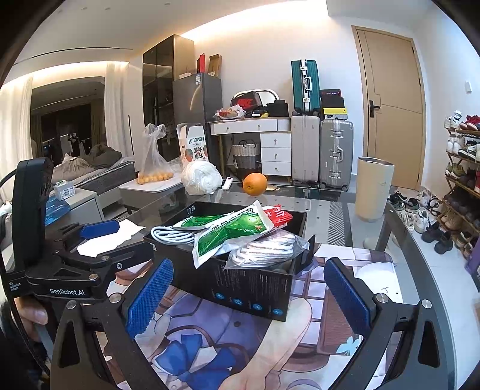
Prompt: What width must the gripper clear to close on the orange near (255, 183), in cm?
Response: 6.6 cm.

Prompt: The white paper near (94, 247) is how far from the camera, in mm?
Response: 294 mm.

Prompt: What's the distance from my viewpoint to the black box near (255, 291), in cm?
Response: 15.8 cm.

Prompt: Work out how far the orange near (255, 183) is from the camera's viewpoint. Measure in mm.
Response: 481 mm.

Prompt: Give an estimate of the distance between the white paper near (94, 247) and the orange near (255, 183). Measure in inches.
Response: 17.1 in.

